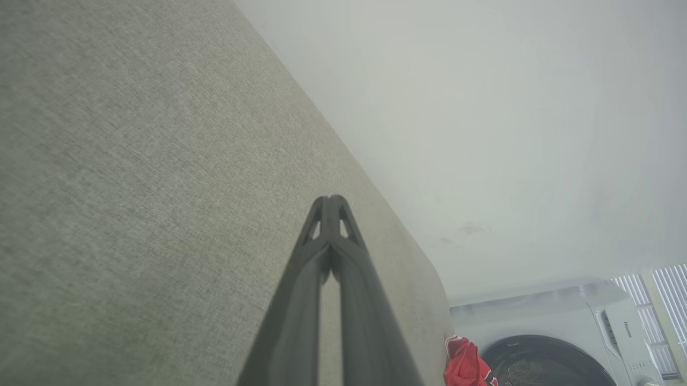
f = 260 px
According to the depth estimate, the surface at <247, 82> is 11 inches from the camera.
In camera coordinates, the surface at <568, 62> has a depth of 21 inches.
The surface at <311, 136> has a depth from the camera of 14 inches.
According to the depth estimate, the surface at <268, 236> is 9 inches from the camera.
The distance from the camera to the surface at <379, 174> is 30 inches.
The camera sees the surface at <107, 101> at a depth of 6 inches.
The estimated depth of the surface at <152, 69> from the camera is 7 inches.
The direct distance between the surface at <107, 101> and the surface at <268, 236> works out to 6 inches.
